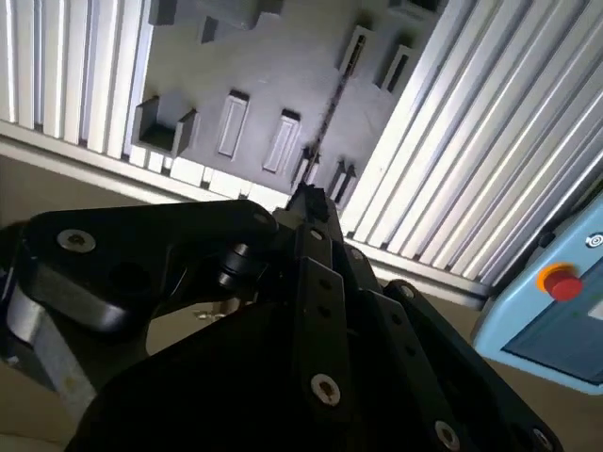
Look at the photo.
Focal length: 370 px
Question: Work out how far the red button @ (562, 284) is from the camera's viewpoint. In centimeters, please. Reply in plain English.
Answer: Along the camera's viewing axis, the red button @ (562, 284) is 34.7 centimeters out.

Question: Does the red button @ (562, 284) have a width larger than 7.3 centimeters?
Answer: no

